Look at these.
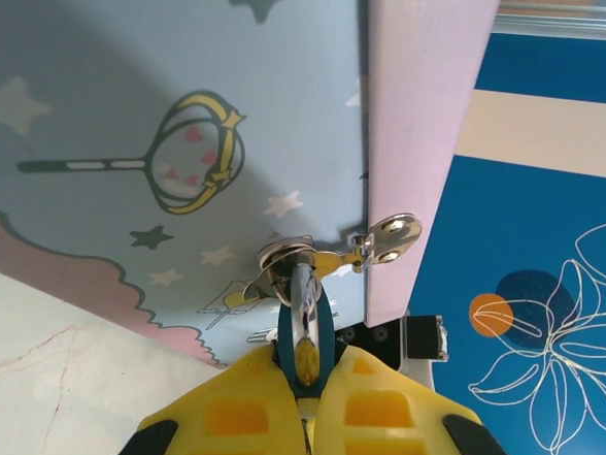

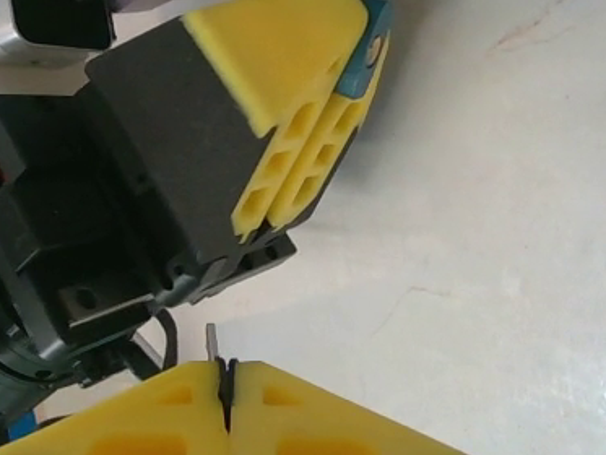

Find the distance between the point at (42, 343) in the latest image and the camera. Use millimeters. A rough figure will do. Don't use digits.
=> One hundred forty-seven millimetres.
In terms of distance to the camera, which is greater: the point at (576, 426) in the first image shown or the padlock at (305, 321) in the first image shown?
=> The point at (576, 426) in the first image shown.
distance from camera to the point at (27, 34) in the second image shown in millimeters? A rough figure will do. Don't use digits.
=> One hundred seventy millimetres.
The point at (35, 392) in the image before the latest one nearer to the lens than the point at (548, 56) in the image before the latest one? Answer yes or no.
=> Yes.
